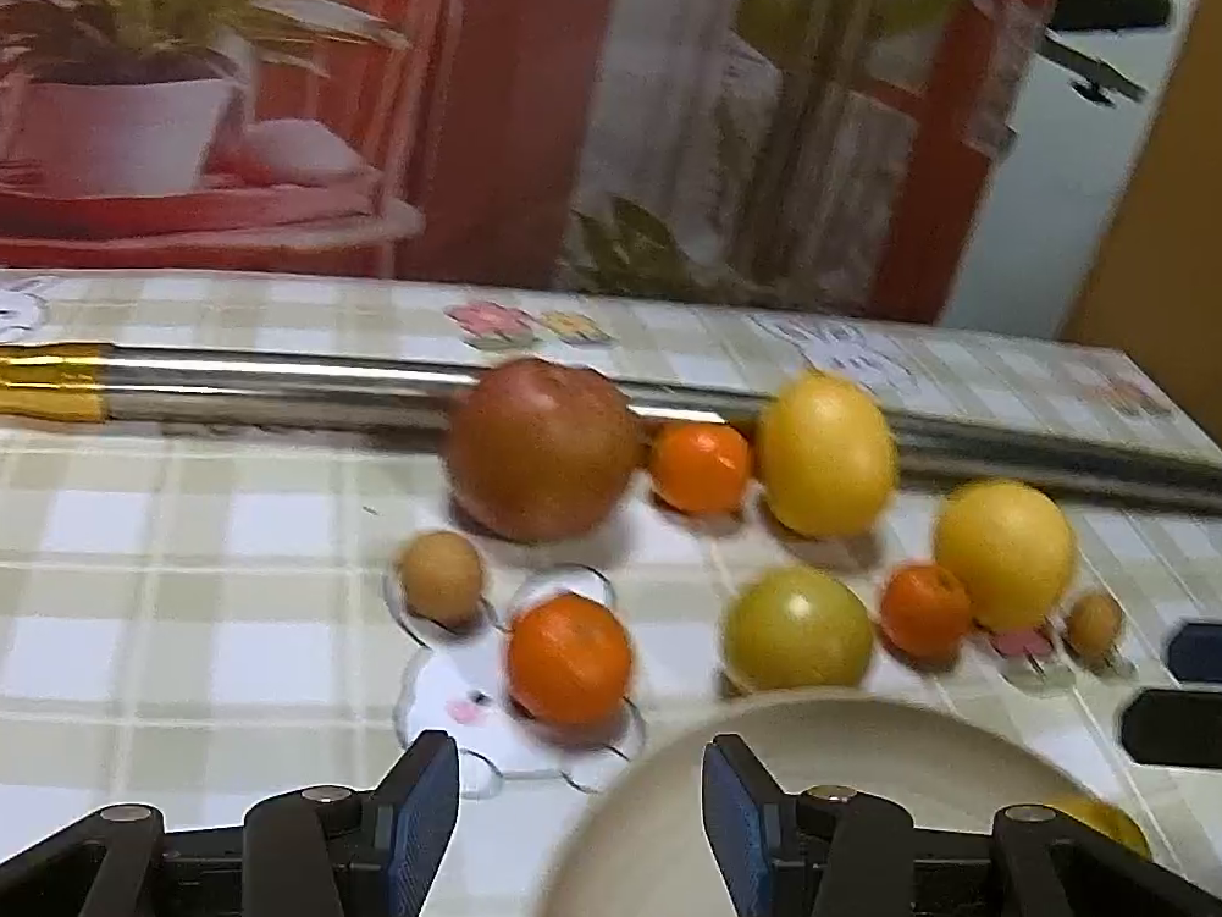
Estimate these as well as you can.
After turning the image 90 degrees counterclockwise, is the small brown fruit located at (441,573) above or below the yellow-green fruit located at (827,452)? below
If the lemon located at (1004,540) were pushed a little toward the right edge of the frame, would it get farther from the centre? yes
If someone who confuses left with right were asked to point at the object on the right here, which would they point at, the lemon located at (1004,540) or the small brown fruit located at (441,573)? the small brown fruit
